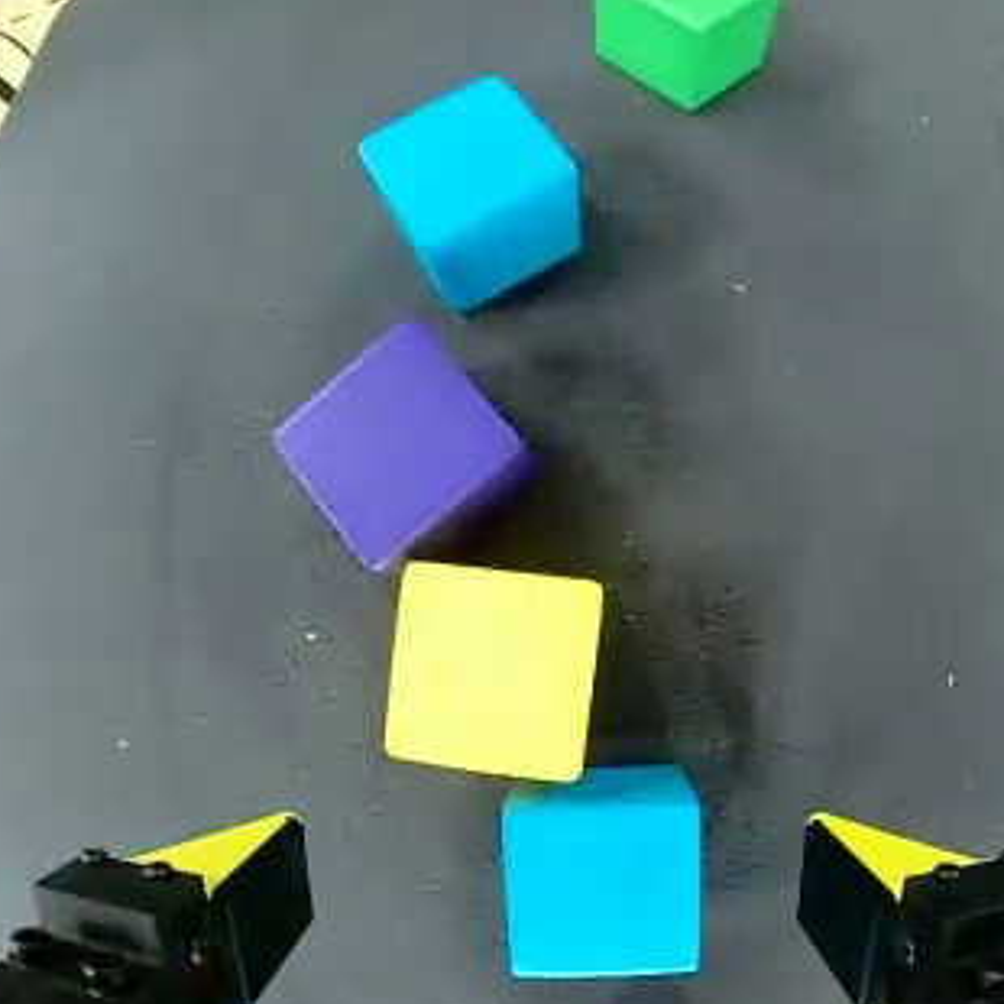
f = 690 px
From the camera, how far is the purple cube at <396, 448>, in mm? approx. 97 mm
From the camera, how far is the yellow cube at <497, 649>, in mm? approx. 95 mm
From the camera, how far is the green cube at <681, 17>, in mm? approx. 101 mm
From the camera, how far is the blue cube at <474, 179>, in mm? approx. 98 mm
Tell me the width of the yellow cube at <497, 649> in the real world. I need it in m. approx. 0.029 m
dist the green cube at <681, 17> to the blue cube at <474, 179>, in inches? approx. 2.4 in
